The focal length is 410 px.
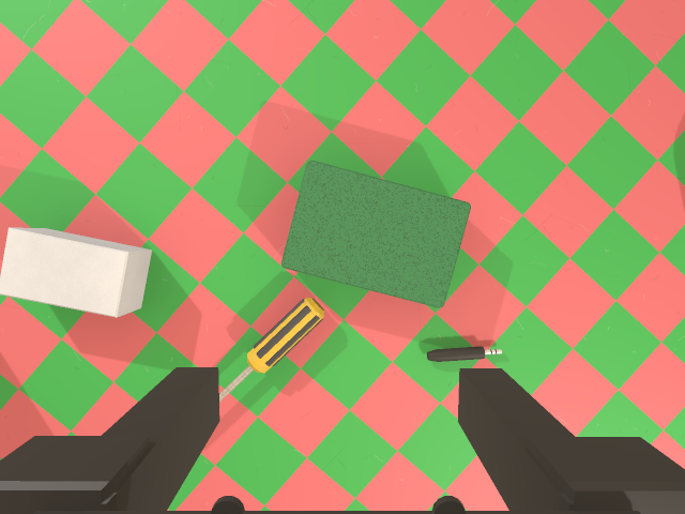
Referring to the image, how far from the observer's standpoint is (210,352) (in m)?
0.305

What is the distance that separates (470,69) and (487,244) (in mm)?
128

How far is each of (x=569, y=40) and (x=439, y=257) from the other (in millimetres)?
190

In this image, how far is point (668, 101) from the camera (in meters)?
0.306

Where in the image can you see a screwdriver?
[280,339]

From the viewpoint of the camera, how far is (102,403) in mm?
305

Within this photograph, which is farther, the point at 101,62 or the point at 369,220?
the point at 101,62

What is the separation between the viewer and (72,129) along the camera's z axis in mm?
294

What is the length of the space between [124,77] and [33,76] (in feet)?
0.207

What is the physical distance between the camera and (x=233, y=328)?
305 millimetres

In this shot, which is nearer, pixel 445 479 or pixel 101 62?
pixel 101 62

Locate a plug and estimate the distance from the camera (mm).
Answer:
(460, 353), 302 mm

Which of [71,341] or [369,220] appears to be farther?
[71,341]

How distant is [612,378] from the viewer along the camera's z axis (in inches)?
12.43

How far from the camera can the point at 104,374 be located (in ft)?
0.997

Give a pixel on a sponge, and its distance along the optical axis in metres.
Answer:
(375, 235), 0.272 metres

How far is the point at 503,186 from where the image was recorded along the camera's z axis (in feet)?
1.002

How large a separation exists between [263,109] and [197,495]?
29.0 cm

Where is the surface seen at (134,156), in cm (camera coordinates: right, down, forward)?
(-14.9, -7.2, 29.6)

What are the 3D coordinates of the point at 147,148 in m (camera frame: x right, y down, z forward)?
(-0.140, -0.078, 0.296)

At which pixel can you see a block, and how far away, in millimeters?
(74, 271), 263 millimeters
